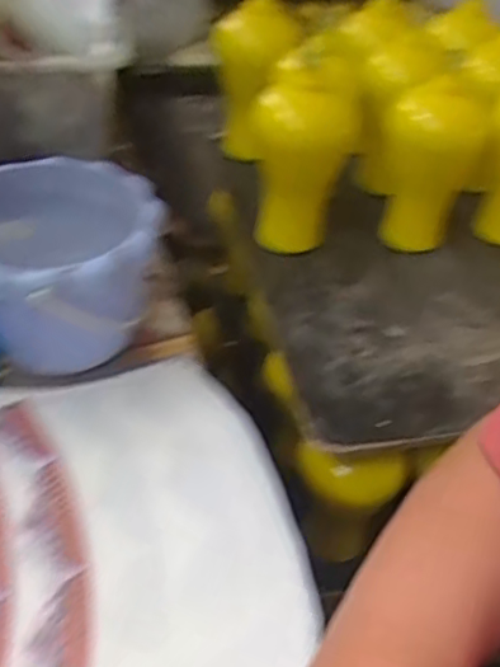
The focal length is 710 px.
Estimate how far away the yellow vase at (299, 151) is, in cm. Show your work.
Edges: (301, 49), (310, 250)
True size ≈ 23.1 cm
Apparent size = √((310 - 301)² + (250 - 49)²) = 201 px
Distance from the camera = focal length × true size / apparent size = 710 × 23.1 / 201 = 81.6 cm
